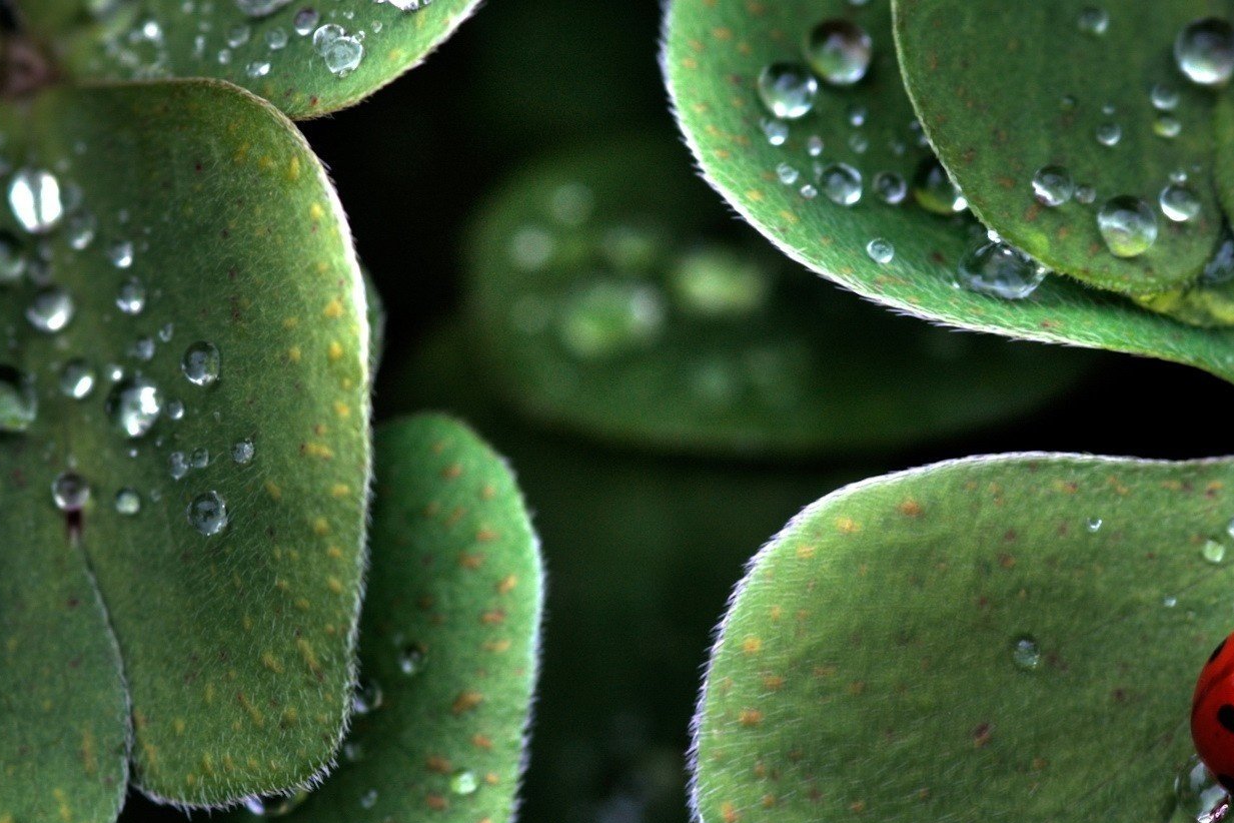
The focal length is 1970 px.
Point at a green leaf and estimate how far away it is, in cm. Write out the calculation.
Position in the image: (713, 325)
Edges: (470, 250), (1036, 406)
Apparent span = sqrt((1036 - 470)**2 + (406 - 250)**2) = 587 px
Physical span ~ 2.4 cm
Depth = focal length * physical span / apparent span = 1970 * 2.4 / 587 = 8.1 cm
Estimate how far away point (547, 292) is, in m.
0.082
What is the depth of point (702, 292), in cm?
8.1
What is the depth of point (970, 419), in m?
0.076
